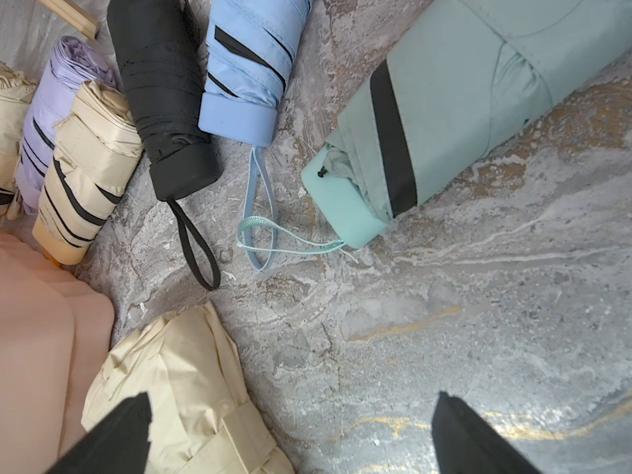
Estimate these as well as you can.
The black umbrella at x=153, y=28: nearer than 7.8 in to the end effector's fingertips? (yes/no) No.
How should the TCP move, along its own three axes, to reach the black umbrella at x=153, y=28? Left: 4.0 in, up: 3.5 in, forward: 8.4 in.
